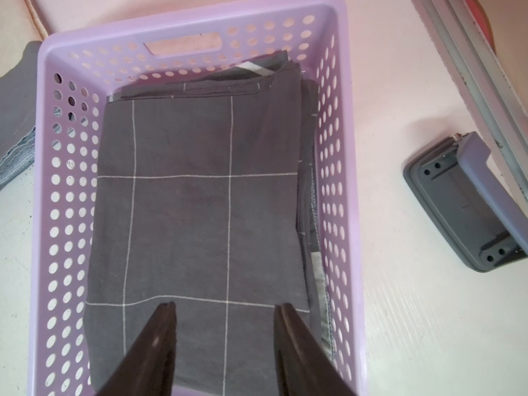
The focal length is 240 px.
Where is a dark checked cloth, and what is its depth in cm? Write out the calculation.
Location: (199, 240)
Edges: (94, 231), (309, 228)
Size in the image = √((309 - 94)² + (231 - 228)²) = 215 px
Actual size ≈ 21.1 cm
Depth = focal length · actual size / size in the image = 240 · 21.1 / 215 = 23.6 cm
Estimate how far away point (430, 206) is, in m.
0.217
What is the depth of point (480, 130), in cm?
22.5
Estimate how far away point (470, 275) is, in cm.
21.6
